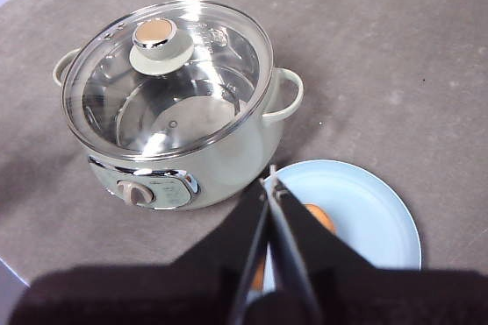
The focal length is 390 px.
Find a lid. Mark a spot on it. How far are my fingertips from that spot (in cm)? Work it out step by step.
Where the fingertips would meet: at (270, 189), depth ≈ 13.4 cm
Lid: at (143, 106), depth ≈ 53.8 cm
Ahead = object depth - fingertip depth = 53.8 - 13.4 = 40.4 cm
Right of the fingertips ≈ -17.2 cm
Down from the fingertips ≈ -3.6 cm
Straight-line distance = √(ahead² + right² + down²) = √(40.4² + (-17.2)² + (-3.6)²) = 44.1 cm
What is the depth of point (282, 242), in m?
0.098
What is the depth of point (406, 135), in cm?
52.5
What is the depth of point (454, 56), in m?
0.599
